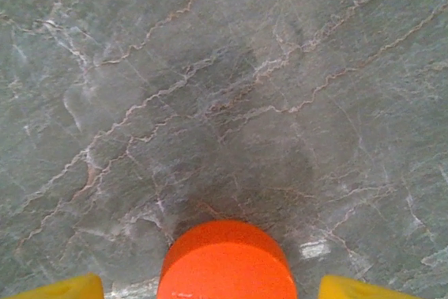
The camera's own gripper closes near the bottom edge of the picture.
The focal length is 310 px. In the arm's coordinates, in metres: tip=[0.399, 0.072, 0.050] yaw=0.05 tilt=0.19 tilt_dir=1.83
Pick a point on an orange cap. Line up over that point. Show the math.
Orange cap: pixel (226, 289)
Going straight down, the gripper lands at: (212, 267)
Error right in the image ≈ 0.005 m
Error up in the image ≈ -0.009 m
Image right, in the arm's axes = (cos(yaw), sin(yaw)) = (cos(0.05), sin(0.05)) = (0.999, 0.050)
Image up, in the arm's axes = (-sin(yaw), cos(yaw)) = (-0.050, 0.999)
Move = error right × image right + error up × image up = 0.005 × (0.999, 0.050) + (-0.009) × (-0.050, 0.999) = (0.005, -0.009) m
Goal = tip + move = (0.399, 0.072) + (0.005, -0.009) = (0.404, 0.063) m
Length of the move = √(0.005² + (-0.009)²) = 0.010 m
Lined up to begin with (within 0.02 m)? 0.010 < 0.02, so yes
